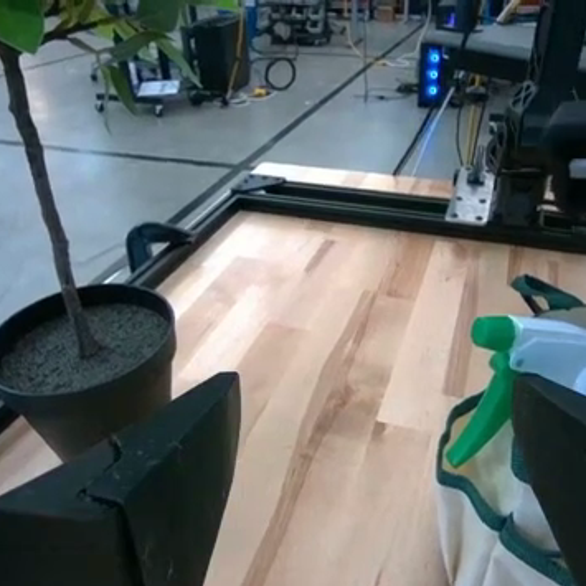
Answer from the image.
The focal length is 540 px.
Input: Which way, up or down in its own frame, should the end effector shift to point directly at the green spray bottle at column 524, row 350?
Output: down
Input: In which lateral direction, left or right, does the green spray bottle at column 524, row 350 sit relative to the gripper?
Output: right
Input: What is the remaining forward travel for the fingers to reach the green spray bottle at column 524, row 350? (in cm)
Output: 10.9 cm
